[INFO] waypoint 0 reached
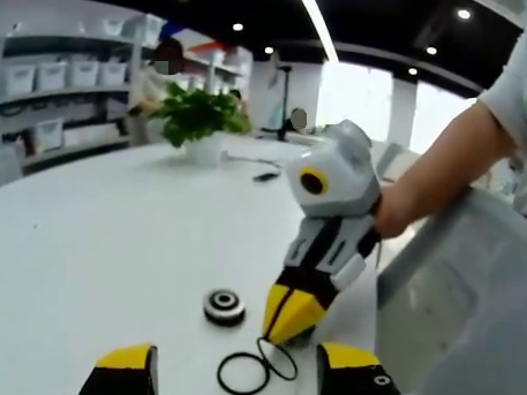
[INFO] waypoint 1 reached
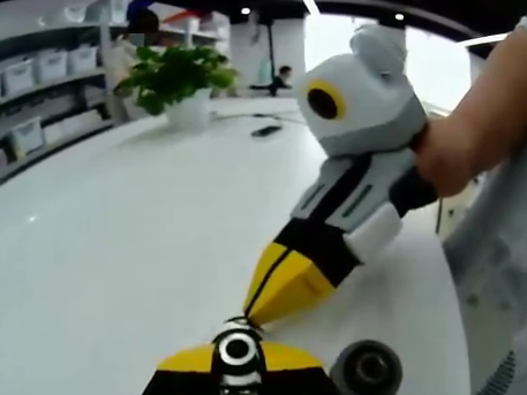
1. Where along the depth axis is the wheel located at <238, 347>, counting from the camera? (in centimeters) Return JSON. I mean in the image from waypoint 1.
{"value_cm": 11.4}
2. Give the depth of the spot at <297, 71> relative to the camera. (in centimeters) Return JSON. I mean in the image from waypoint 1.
{"value_cm": 448.6}
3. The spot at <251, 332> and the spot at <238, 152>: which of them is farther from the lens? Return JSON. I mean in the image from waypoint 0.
{"value": "spot at <238, 152>"}
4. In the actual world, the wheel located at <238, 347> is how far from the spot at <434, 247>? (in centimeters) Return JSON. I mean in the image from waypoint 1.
{"value_cm": 23.0}
